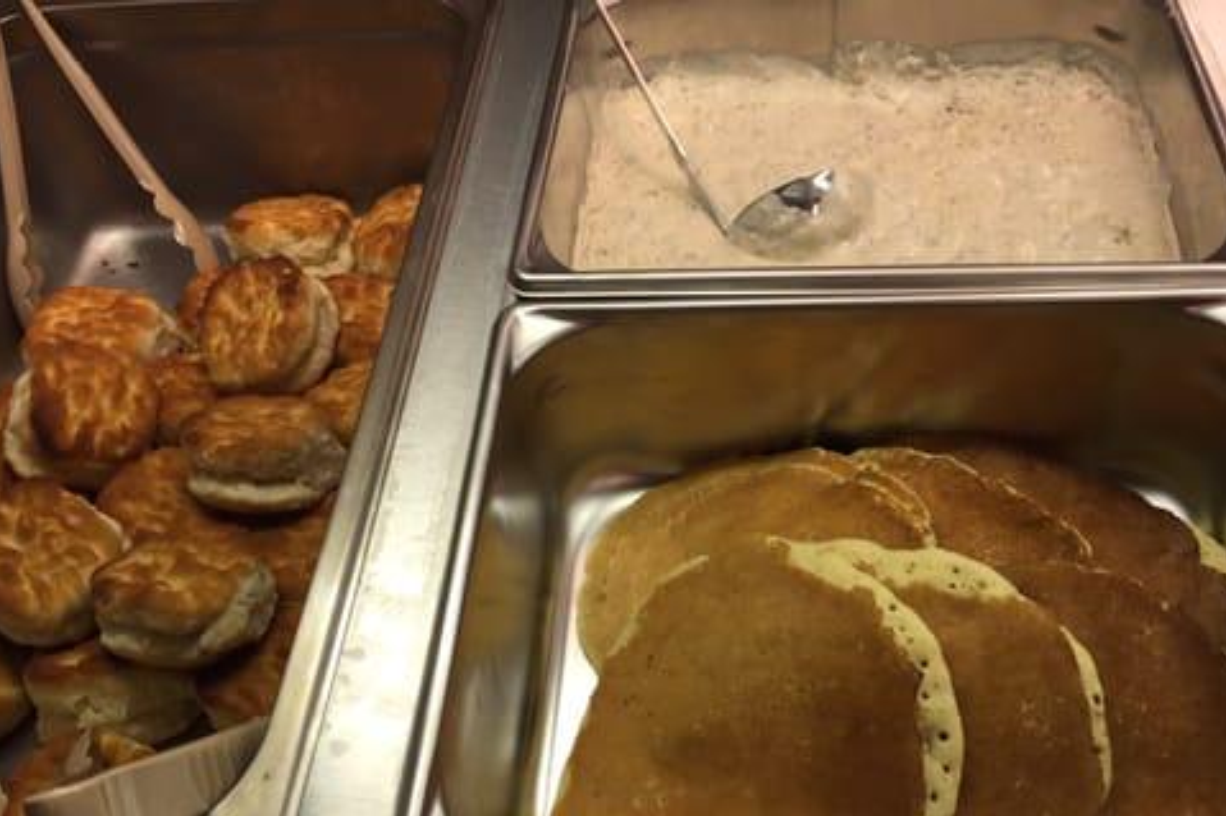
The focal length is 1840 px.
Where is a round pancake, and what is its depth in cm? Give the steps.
Pixel: (761, 737)
Edges: (556, 804), (945, 681)
Size in the image = sqrt((945 - 556)^2 + (804 - 681)^2) = 408 px
Real size: about 15.3 cm
Distance from the camera = focal length * real size / size in the image = 1840 * 15.3 / 408 = 69.0 cm
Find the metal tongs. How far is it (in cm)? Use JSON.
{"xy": [134, 804], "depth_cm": 59.5}
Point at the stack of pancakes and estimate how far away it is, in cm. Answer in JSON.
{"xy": [925, 689], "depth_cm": 68.4}
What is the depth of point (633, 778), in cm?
70.3
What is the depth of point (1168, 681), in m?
0.714
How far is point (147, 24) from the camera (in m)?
0.992
